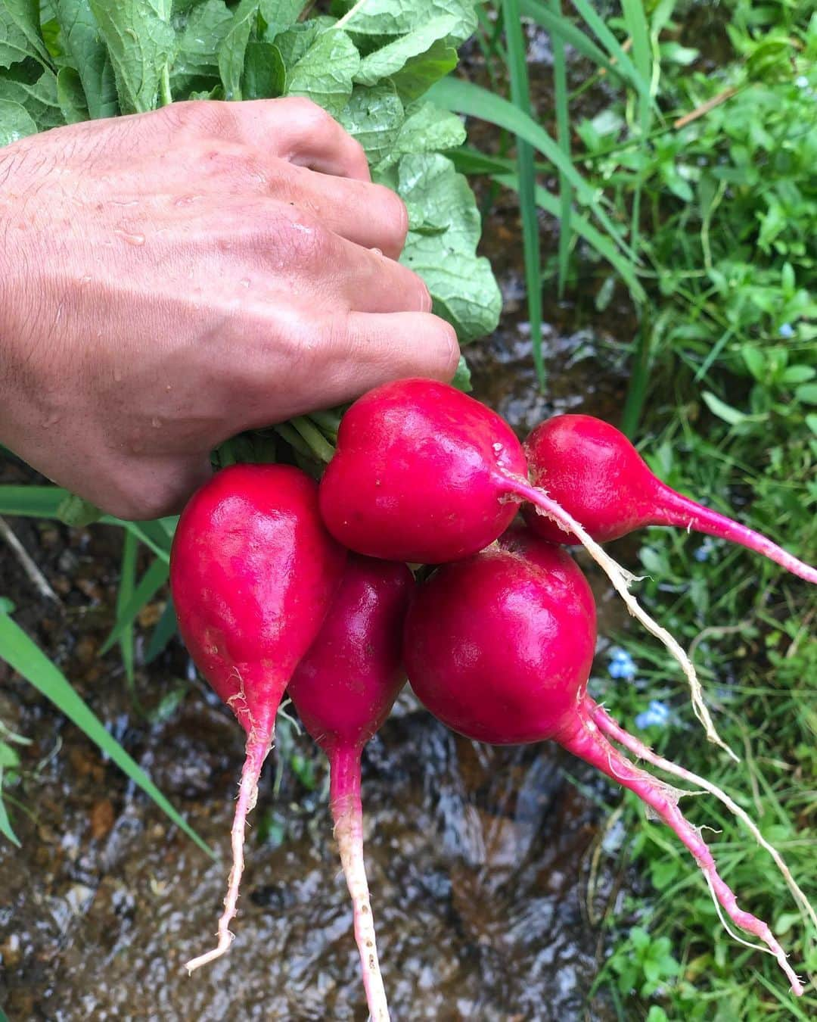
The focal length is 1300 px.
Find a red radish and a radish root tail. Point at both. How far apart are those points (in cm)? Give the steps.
Red radish: at (253, 608), depth: about 41.4 cm
Radish root tail: at (628, 600), depth: about 40.3 cm
Gap across the image: about 11.8 cm
Depth gap = 41.4 - 40.3 = 1.1 cm
Straight-line distance = sqrt(gap across the image^2 + depth gap^2) = sqrt(11.8^2 + 1.1^2) = 11.9 cm
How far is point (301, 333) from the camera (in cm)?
42.3
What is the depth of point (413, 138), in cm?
55.2
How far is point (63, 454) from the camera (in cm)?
44.6
